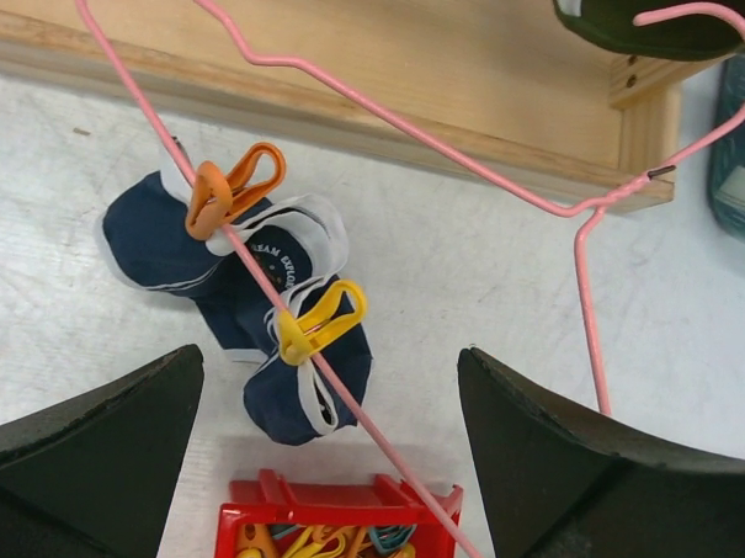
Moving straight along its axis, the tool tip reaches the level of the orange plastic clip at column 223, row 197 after 5 centimeters.
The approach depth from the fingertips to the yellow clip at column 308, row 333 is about 3 centimeters.
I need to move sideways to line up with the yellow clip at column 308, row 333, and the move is 1 centimeter left.
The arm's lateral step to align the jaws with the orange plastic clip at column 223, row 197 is 4 centimeters left.
